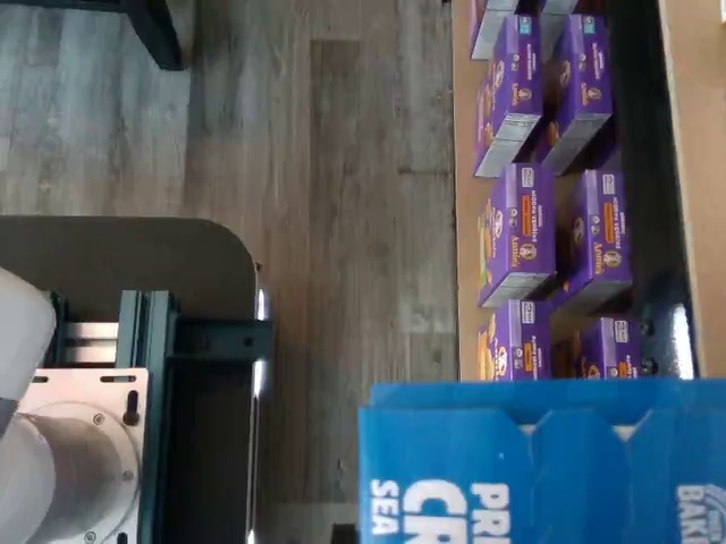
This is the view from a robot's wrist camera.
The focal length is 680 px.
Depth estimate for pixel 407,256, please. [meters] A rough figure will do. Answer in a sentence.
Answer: From where the picture was taken, pixel 407,256 is about 1.07 meters away.
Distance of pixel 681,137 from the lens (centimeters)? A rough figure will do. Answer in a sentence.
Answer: In camera coordinates, pixel 681,137 has a depth of 34 centimeters.
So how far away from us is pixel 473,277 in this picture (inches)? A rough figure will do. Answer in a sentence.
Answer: Pixel 473,277 sits 39 inches from the camera.
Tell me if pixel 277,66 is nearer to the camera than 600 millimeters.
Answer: nope
